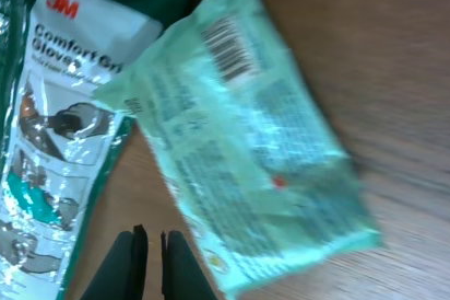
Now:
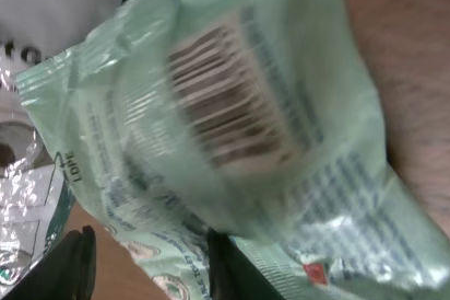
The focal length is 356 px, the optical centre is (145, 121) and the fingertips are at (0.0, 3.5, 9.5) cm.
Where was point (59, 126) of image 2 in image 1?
[129, 87]
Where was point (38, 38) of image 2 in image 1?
[111, 51]
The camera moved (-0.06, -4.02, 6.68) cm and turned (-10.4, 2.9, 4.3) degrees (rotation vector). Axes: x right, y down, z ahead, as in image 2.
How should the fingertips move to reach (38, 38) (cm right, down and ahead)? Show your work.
In image 1: (111, 51)
Lens distortion: small
Corrected for the turn = (111, 51) rotated by (10.4, -2.9, -4.3) degrees = (82, -16)
Parallax in y = -16 - 38 = -54 px
Pixels from centre = -16 - 121 = -137 px
Depth = (focal length × move down - pixels from centre × move ahead) / parallax = (356 × (-4.02) - (-137) × 6.68) / (-54) = (-1431.12 - (-915.16)) / (-54) = -515.96 / (-54) = 9.6 cm
Right of the camera = (x - centre x) × depth / focal length = (38 - 145) × 9.6 / 356 = -2.9 cm
Down from the camera = (y - centre y) × depth / focal length = (38 - 121) × 9.6 / 356 = -2.2 cm
From the fingertips = (right, down, depth) - fingertips = (-2.9, -2.2, 9.6) - (0.0, 3.5, 9.5) = (-2.9, -5.7, 0.1) cm
Is that point where the fingertips would close? no
